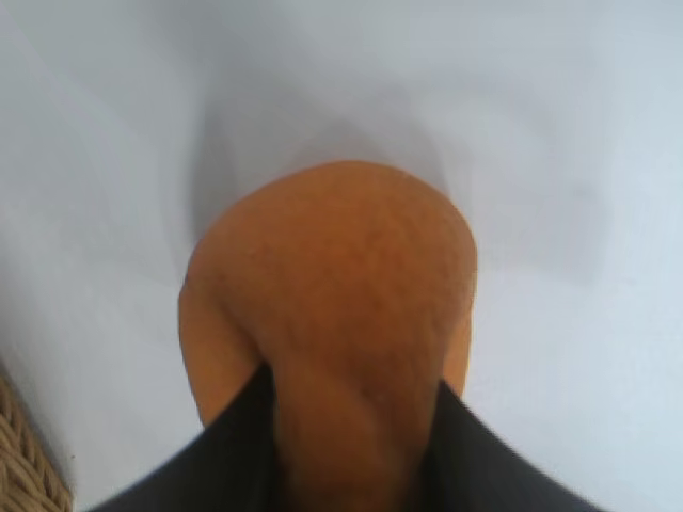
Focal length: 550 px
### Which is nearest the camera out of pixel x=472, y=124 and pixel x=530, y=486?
Pixel x=530, y=486

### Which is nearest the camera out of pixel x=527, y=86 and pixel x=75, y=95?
Pixel x=527, y=86

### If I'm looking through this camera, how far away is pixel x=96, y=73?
0.140 m

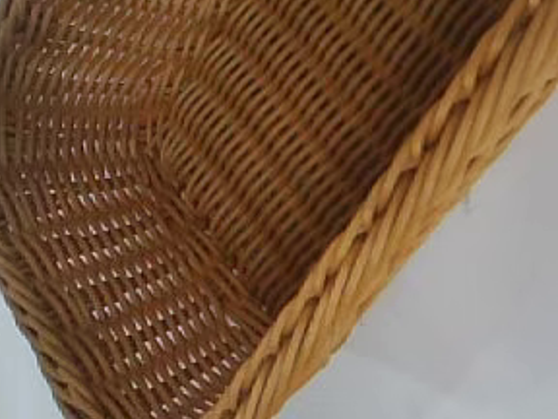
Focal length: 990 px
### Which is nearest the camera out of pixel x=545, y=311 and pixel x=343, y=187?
Pixel x=545, y=311

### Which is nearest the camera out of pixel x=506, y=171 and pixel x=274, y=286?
Pixel x=506, y=171

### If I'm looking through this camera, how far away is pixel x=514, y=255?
0.312 m

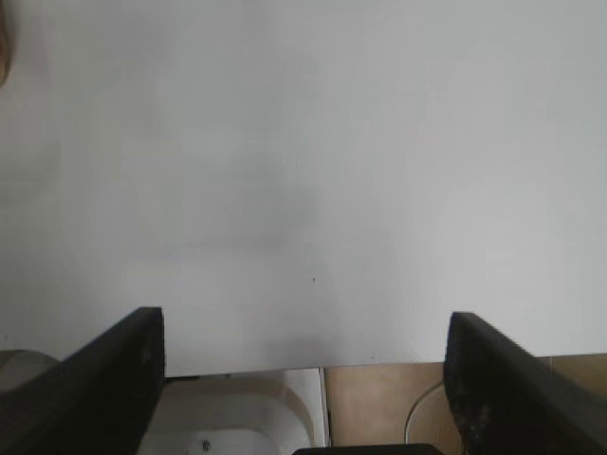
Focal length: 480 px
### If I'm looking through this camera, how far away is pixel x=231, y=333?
0.289 m

